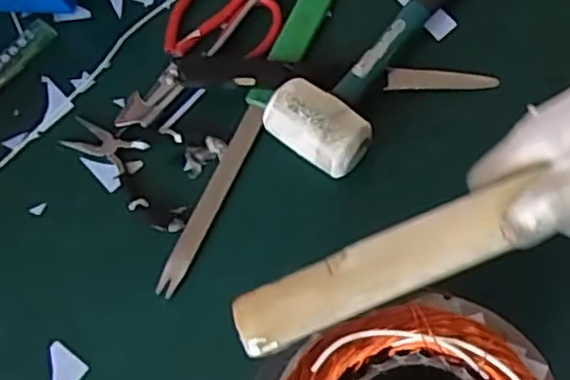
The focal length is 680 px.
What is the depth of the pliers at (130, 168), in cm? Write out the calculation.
Edges: (59, 141), (188, 207)
Actual size parallel to the image plane ≈ 10.9 cm
Size in pixels = √((188 - 59)² + (207 - 141)²) = 145 px
Depth = focal length × actual size / size in pixels = 680 × 10.9 / 145 = 51.1 cm
